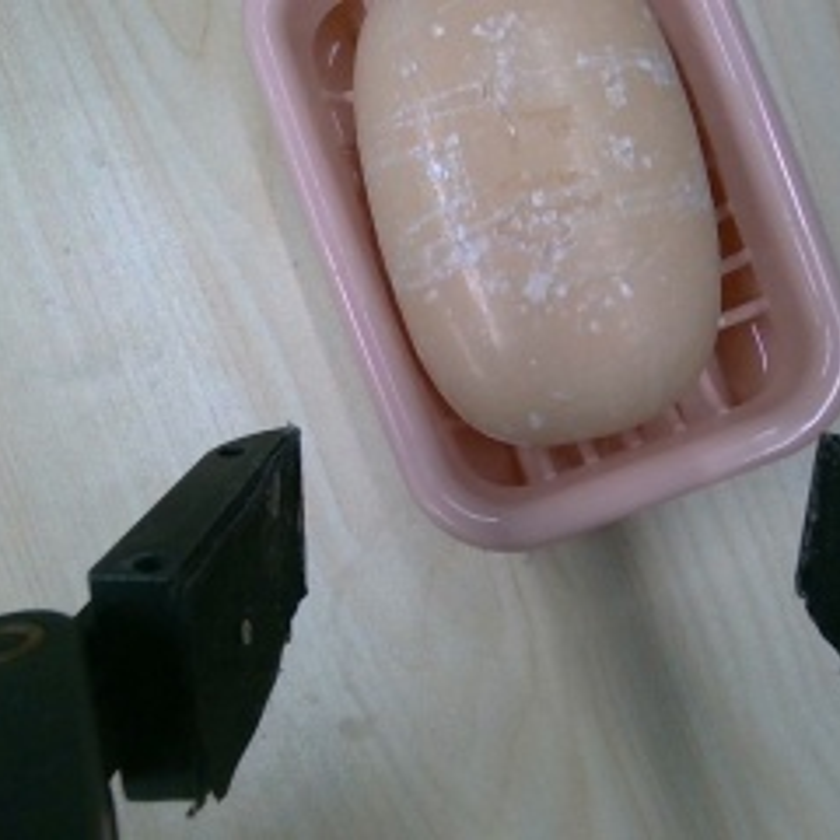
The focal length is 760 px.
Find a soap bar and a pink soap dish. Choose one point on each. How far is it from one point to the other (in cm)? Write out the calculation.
Soap bar: pixel (537, 190), depth ≈ 12.3 cm
Pink soap dish: pixel (512, 498), depth ≈ 13.6 cm
Gap in the image plane ≈ 5.1 cm
Depth gap = 13.6 - 12.3 = 1.3 cm
Straight-line distance = √(gap in the image plane² + depth gap²) = √(5.1² + 1.3²) = 5.3 cm
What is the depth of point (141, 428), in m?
0.17
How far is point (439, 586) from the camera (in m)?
0.17
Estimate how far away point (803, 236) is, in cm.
13.0
